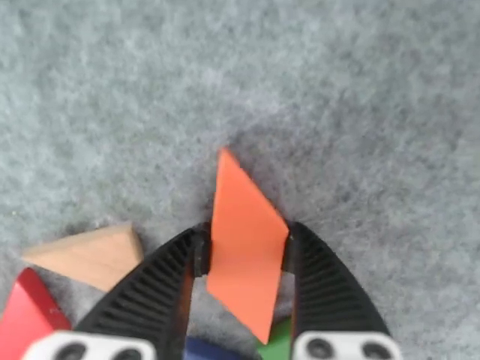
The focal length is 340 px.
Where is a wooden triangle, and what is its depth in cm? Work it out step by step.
Location: (87, 255)
Edges: (77, 234), (90, 285)
Size in pixels = √((90 - 77)² + (285 - 234)²) = 53 px
True size ≈ 1.8 cm
Depth = focal length · true size / size in pixels = 340 · 1.8 / 53 = 11.5 cm
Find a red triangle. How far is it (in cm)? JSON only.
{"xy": [22, 314], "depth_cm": 11.4}
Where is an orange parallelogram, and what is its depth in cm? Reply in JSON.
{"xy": [244, 239], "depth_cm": 11.1}
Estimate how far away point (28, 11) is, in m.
0.090
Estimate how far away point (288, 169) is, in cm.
10.9
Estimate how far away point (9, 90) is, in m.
0.098
